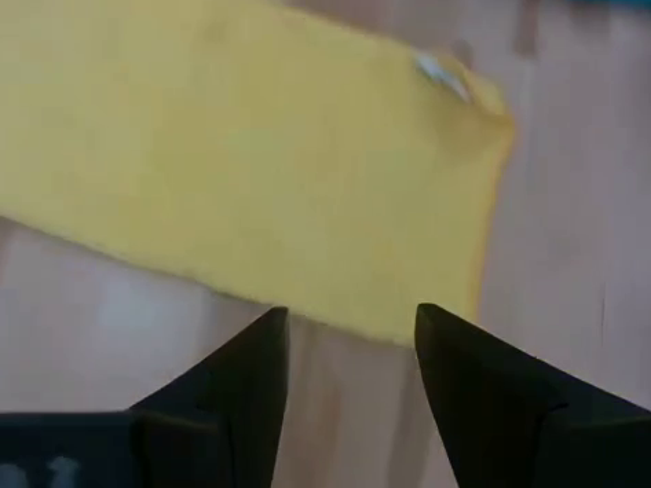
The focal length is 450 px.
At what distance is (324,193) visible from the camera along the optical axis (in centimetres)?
20.2

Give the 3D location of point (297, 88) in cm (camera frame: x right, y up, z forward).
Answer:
(-1.4, 7.6, 21.8)

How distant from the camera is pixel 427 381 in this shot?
0.098 meters

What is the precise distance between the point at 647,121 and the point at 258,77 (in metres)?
0.211

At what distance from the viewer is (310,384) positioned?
185 mm

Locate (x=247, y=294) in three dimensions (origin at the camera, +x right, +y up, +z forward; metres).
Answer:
(-0.034, -0.022, 0.188)

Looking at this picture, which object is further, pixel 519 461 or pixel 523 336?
pixel 523 336

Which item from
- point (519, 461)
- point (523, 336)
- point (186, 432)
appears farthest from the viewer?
point (523, 336)

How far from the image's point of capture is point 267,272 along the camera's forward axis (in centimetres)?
19.1

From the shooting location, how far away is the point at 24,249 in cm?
17.9

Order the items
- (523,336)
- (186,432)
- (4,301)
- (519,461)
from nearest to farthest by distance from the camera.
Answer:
(186,432)
(519,461)
(4,301)
(523,336)

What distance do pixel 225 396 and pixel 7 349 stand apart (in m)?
0.156

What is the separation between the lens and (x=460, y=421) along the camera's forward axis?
0.082 meters

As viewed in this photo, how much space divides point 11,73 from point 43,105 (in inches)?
0.86

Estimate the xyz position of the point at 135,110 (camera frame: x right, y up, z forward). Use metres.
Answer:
(-0.087, 0.061, 0.201)

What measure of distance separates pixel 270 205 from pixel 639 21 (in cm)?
24.4

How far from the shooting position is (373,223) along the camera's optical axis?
0.661 ft

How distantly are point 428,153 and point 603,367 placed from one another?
0.128 metres

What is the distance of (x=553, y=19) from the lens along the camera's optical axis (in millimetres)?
255

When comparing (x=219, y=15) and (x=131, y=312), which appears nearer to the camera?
(x=131, y=312)

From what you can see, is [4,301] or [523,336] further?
[523,336]

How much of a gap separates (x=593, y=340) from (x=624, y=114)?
12.6cm

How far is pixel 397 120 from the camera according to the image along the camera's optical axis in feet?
0.724
